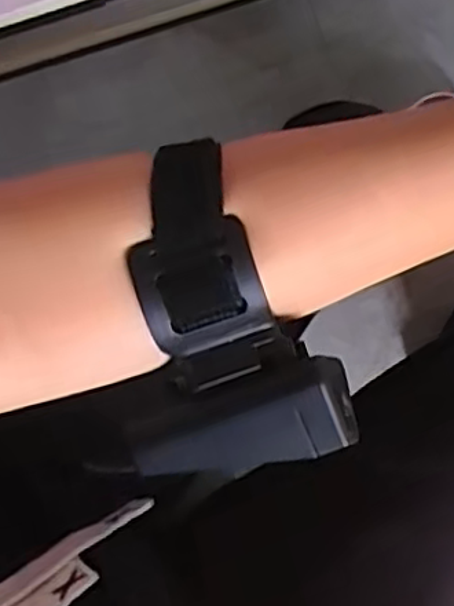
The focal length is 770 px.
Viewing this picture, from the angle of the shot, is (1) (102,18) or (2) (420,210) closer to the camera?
(2) (420,210)

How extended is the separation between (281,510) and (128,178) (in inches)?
10.92

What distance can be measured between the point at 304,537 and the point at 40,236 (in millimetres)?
282

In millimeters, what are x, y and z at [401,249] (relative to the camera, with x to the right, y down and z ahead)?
(56, -17, 242)

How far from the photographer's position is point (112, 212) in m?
0.231

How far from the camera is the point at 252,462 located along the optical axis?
0.253 m

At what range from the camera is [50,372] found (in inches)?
9.58

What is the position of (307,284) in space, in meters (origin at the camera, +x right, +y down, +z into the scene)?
(0.026, -0.006, 0.243)

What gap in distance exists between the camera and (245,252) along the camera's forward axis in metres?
0.232

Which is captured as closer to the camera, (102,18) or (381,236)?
(381,236)

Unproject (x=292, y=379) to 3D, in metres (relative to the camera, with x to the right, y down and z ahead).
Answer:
(0.021, 0.023, 0.244)

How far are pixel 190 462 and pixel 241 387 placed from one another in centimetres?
2.8

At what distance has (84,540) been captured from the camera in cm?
38.1

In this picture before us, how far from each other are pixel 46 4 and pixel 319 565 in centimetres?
31.7

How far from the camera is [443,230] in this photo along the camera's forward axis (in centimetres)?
24.0

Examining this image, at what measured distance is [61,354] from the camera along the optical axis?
238 millimetres

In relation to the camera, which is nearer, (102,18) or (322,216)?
(322,216)

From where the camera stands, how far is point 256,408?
246mm

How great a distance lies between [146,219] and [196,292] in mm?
26

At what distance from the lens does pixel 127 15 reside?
0.294 m

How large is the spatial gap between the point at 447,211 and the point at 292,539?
0.269 meters
